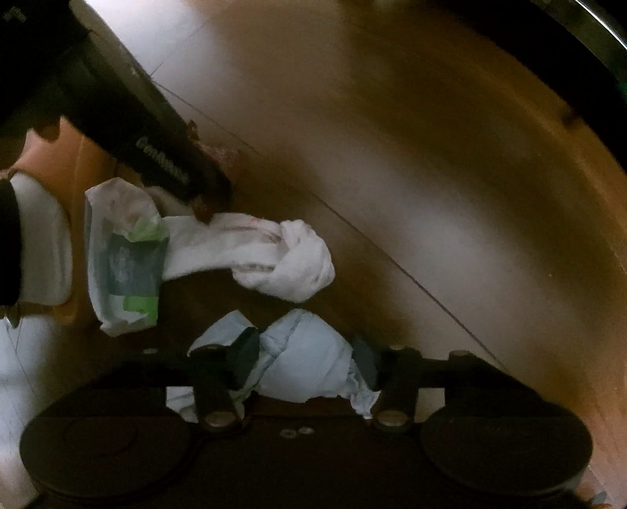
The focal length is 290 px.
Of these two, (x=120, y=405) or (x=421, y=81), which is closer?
(x=120, y=405)

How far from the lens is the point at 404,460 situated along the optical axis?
0.044m

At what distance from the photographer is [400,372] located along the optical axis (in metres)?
0.080

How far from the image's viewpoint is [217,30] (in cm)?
21.2

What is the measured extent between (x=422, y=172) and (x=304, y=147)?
0.083m

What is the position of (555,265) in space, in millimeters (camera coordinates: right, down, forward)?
(180, 0, 158)

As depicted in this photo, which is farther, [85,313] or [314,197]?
[85,313]

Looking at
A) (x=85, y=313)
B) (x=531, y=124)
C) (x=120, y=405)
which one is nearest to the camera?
(x=120, y=405)

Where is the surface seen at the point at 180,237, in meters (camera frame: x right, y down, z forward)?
(-0.094, -0.020, 0.196)

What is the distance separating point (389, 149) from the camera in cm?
18.2

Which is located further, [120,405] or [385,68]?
[385,68]

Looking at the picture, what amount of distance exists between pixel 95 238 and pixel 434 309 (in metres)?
0.231

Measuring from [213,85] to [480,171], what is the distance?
0.738 ft

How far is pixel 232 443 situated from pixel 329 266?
13.0cm

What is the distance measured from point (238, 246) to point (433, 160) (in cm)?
14.1

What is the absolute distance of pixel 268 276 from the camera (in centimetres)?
16.5

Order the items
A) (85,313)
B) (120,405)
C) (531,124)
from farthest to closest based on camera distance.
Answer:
1. (85,313)
2. (531,124)
3. (120,405)

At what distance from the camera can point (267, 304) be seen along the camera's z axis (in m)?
0.193

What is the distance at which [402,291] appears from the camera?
178 mm

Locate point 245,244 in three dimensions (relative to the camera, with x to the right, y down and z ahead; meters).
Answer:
(-0.040, -0.012, 0.176)

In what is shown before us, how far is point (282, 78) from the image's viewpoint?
0.646 ft

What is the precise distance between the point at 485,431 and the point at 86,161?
28.4 centimetres

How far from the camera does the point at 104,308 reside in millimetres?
163
